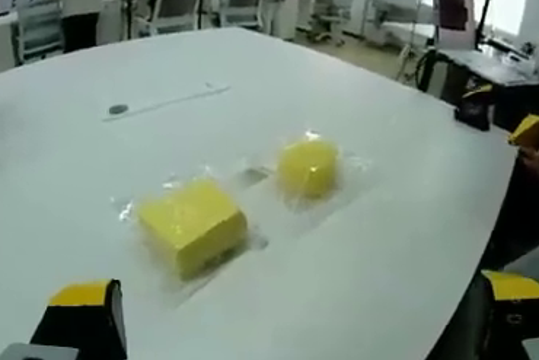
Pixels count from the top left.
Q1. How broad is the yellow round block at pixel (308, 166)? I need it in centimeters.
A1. 7.9 cm

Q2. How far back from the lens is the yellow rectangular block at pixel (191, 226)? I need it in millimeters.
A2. 258 mm

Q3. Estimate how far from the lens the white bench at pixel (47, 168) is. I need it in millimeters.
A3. 334 mm

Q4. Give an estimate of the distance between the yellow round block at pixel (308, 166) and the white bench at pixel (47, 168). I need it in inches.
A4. 14.8 in

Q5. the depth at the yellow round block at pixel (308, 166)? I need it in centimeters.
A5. 37.2 cm

